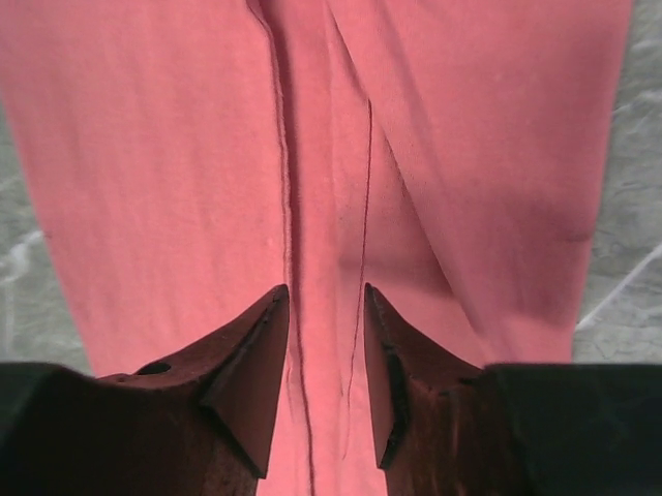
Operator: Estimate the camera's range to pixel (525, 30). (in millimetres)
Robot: Roughly 134 mm
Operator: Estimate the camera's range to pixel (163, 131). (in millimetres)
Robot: Roughly 178 mm
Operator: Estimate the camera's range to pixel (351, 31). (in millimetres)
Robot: Roughly 145 mm
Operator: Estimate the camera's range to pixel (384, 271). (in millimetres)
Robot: Roughly 180 mm
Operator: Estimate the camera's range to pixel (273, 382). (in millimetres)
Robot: Roughly 119 mm
